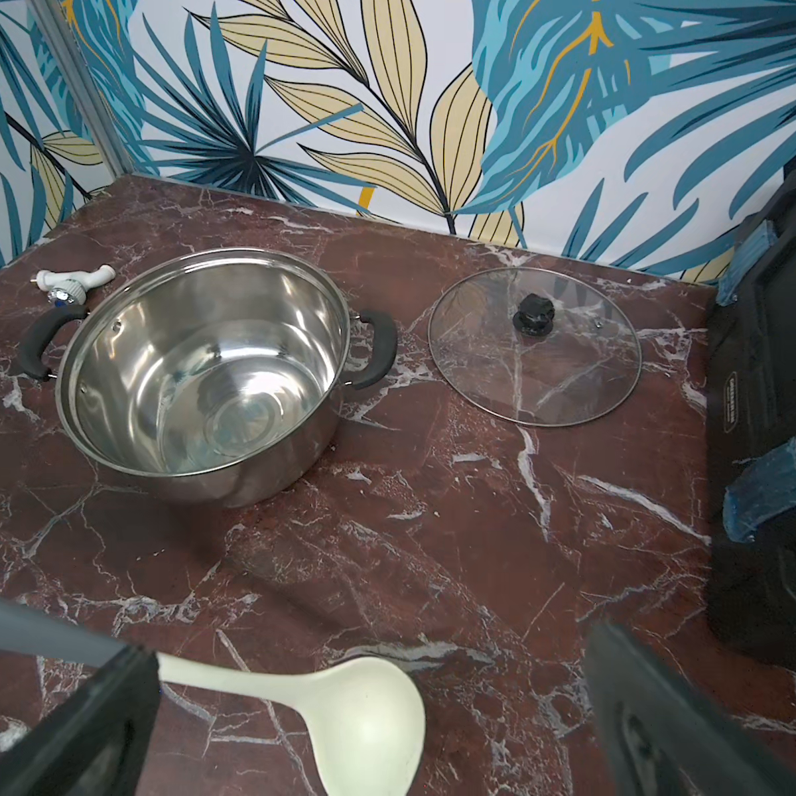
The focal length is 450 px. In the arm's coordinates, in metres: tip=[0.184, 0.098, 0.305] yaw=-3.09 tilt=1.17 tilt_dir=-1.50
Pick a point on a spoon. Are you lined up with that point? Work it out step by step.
Spoon: at (357, 703)
Going straight down, the gripper lands at: (389, 743)
Error right in the image ≈ -0.019 m
Error up in the image ≈ 0.018 m
Image right, in the arm's axes = (cos(yaw), sin(yaw)) = (cos(-3.09), sin(-3.09)) = (-0.999, -0.052)
Image up, in the arm's axes = (-sin(yaw), cos(yaw)) = (0.052, -0.999)
Move = error right × image right + error up × image up = -0.019 × (-0.999, -0.052) + 0.018 × (0.052, -0.999) = (0.020, -0.017) m
Target = tip + move = (0.184, 0.098) + (0.020, -0.017) = (0.204, 0.081) m
Length of the move = √(0.020² + (-0.017)²) = 0.026 m
Lined up (within 0.02 m)? 0.026 ≥ 0.02, so no
